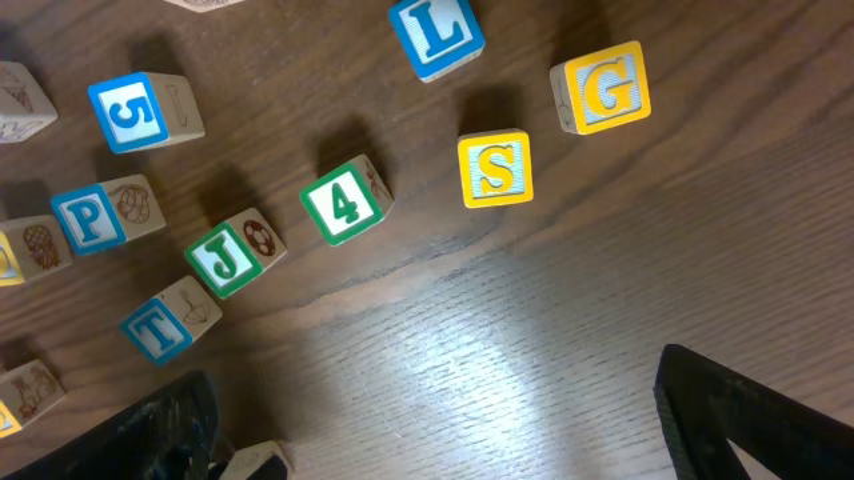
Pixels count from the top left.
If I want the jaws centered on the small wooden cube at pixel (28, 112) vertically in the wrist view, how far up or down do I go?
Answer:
40 mm up
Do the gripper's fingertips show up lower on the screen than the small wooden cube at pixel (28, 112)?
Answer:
yes
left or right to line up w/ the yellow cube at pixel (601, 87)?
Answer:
right
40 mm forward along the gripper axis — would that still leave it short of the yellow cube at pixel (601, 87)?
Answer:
yes
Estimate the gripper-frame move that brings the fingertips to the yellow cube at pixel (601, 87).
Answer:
71 mm right; 54 mm up; 110 mm forward
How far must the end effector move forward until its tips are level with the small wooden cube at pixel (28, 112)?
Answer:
142 mm
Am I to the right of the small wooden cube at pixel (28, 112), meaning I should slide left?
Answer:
yes
